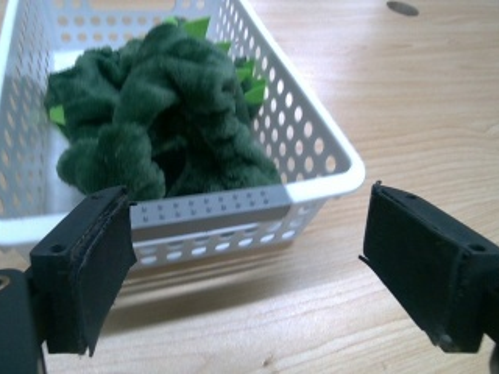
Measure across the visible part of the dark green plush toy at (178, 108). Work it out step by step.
Real size: about 14.2 cm
Endpoints: (62, 127), (262, 95)
Size in pixels = sqrt((262 - 62)^2 + (127 - 95)^2) = 203 px
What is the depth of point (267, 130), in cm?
25.0
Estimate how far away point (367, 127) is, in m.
0.312
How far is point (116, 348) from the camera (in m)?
0.171
